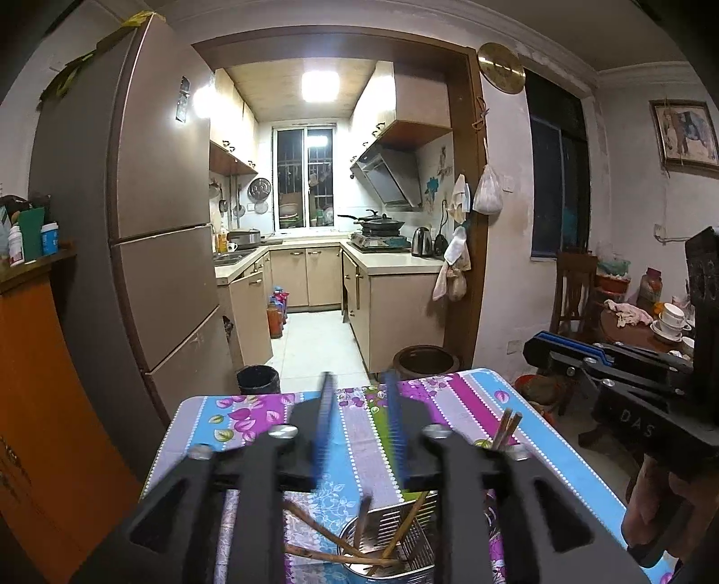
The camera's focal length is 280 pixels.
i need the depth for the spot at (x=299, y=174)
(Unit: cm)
About 314 centimetres.
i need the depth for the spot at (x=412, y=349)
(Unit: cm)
About 170 centimetres.
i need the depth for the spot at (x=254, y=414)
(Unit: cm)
About 51 centimetres.
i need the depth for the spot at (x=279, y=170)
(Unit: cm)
About 306 centimetres.
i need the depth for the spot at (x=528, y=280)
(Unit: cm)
About 146 centimetres.
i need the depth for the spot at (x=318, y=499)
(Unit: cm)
About 34 centimetres.
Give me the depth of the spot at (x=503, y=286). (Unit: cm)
About 142 centimetres.
